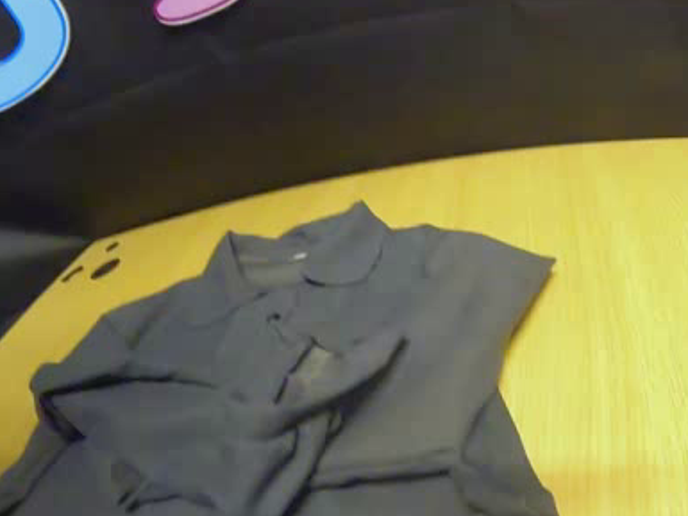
> Say whether the spot at pixel x=615, y=106 is located less than 100 centimetres from the camera that shot this. (Y/N)
Y
> Tell me which of the spot at pixel x=133, y=390 and the spot at pixel x=56, y=218 sits nearer to the lens.
The spot at pixel x=133, y=390 is nearer.
> For this image, is the camera closer to the spot at pixel x=263, y=97 or not, when compared with the spot at pixel x=485, y=486? (Y/N)
N
> What is the depth value of the spot at pixel x=9, y=159?
77.4 centimetres, roughly.
> distance camera the spot at pixel x=159, y=179
Looks like 82.4 centimetres.
